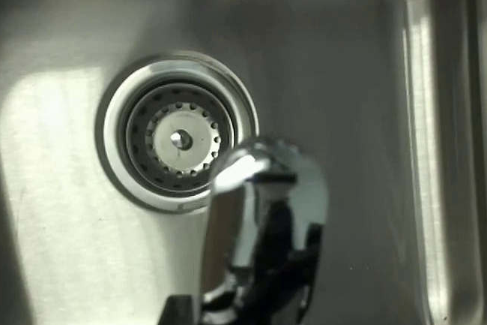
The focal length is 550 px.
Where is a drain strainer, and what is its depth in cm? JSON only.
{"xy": [178, 116], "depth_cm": 42.6}
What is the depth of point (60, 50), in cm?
40.4
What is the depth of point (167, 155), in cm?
43.1
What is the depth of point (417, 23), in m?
0.38
